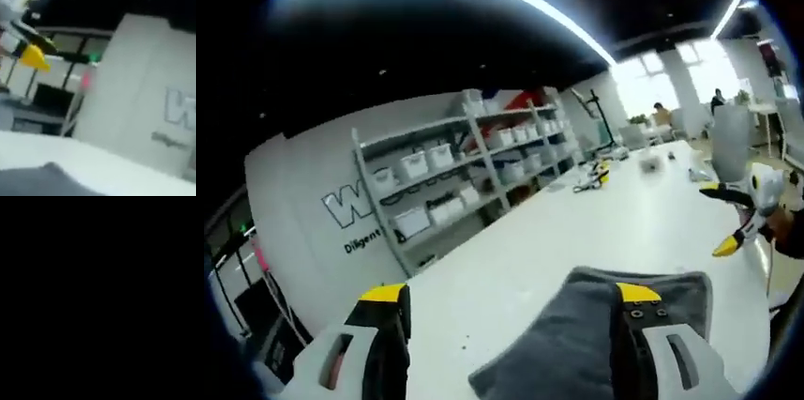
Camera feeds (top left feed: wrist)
Question: Tell me the distance between the camera and the surface at 87,85. Use m.
Answer: approx. 3.15 meters

Question: Roughly how far is the surface at 184,86 from the surface at 23,75 in the actual scene? Use m.
Answer: approx. 3.82 meters

Question: Tell me the distance from the viewpoint to the surface at 74,193. Use m.
Answer: approx. 0.40 meters

Question: Would you say the surface at 23,75 or the surface at 160,103 is farther from the camera?
Answer: the surface at 23,75

Question: How far does the camera sit from the surface at 184,86? Use m.
Answer: approx. 2.77 meters

Question: Where along the depth axis is the surface at 107,115, counting from the camera? Use m.
Answer: approx. 2.98 meters

